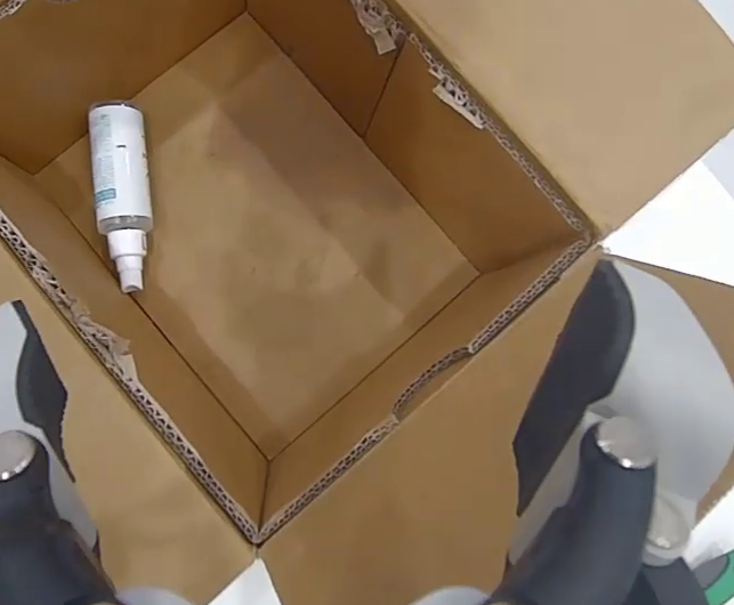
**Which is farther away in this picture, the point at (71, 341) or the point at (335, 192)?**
the point at (335, 192)

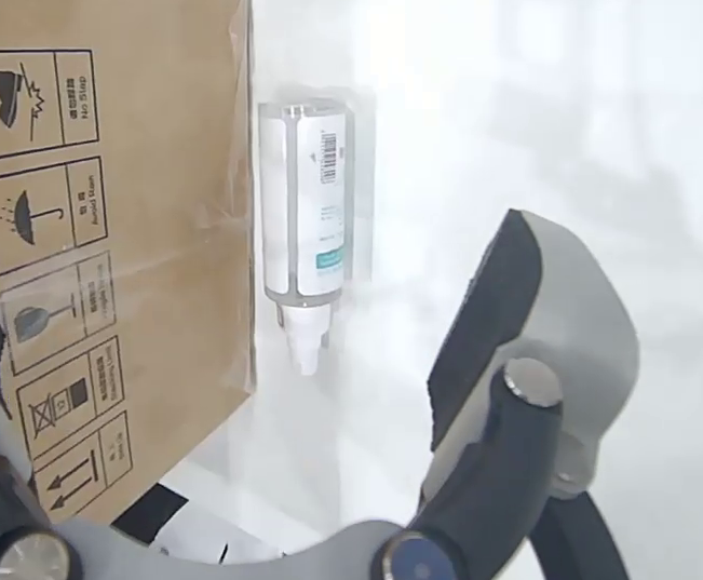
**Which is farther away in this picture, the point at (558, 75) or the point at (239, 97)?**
the point at (239, 97)

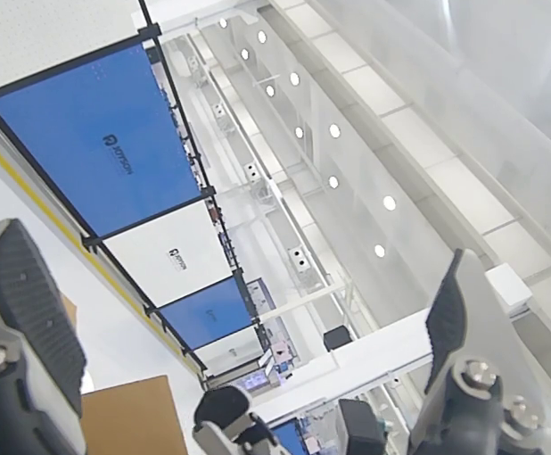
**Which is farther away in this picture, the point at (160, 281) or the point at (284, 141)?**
the point at (284, 141)

